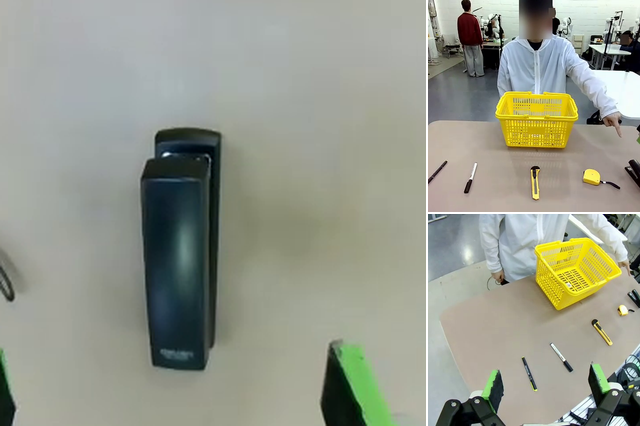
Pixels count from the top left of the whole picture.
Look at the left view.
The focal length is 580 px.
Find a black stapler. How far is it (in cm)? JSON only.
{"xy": [181, 249], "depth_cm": 24.9}
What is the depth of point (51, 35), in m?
0.288
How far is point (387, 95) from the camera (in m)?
0.266
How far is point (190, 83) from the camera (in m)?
0.282
